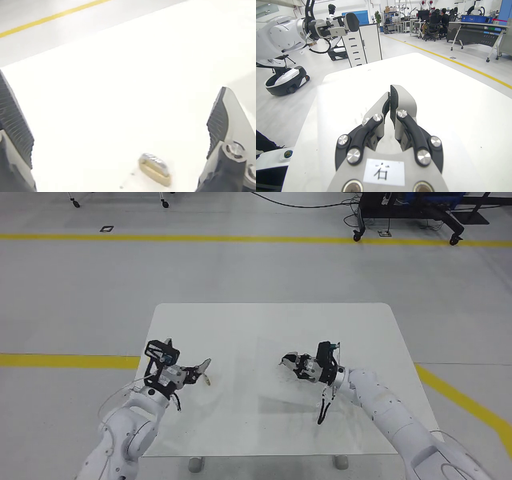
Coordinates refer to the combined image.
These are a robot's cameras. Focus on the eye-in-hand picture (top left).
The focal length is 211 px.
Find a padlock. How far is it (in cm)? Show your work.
Location: (156, 168)
Opposite edges: (140, 157), (171, 180)
Size in pixels = sqrt((171 - 140)**2 + (180 - 157)**2) = 39 px
Actual size ~ 5.1 cm
Depth = focal length * actual size / size in pixels = 211 * 5.1 / 39 = 27.6 cm
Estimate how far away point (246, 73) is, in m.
0.376
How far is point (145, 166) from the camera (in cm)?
27.0
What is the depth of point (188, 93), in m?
0.369
